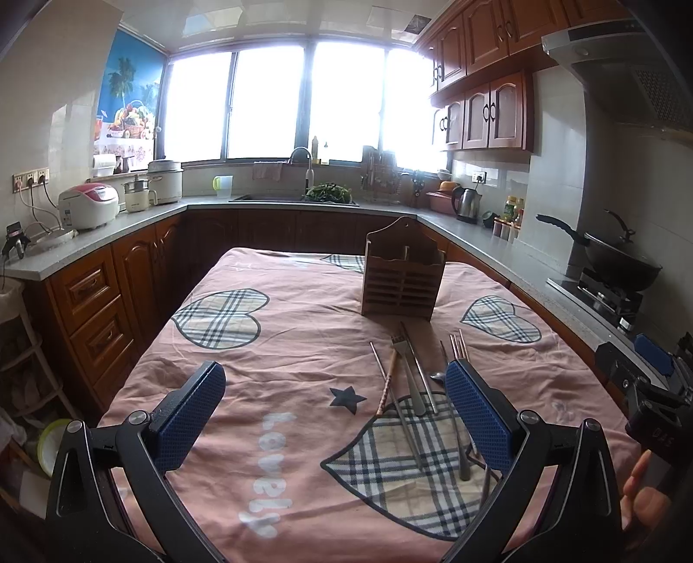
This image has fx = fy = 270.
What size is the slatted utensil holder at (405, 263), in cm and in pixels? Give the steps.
True size ~ 18.7 cm
Edges: (400, 314), (408, 218)
Size in the image = sqrt((408 - 400)**2 + (314 - 218)**2) = 96 px
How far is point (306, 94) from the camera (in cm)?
181.7
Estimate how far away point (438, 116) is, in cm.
165.0
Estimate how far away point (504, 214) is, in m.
1.312
